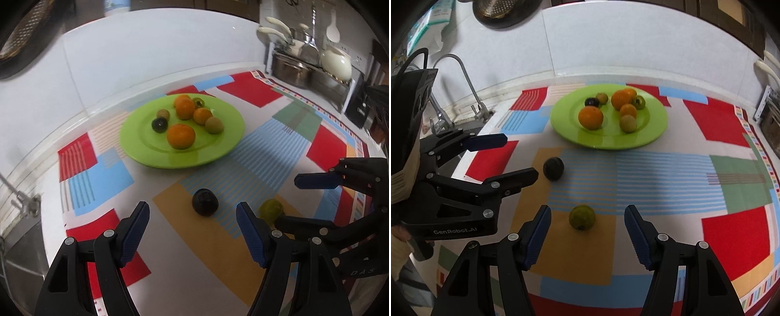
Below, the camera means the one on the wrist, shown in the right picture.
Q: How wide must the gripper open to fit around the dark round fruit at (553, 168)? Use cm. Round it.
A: 3
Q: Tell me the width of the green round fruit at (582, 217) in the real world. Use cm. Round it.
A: 3
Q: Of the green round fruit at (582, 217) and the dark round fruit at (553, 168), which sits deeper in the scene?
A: dark round fruit
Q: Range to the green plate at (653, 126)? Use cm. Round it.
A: 22
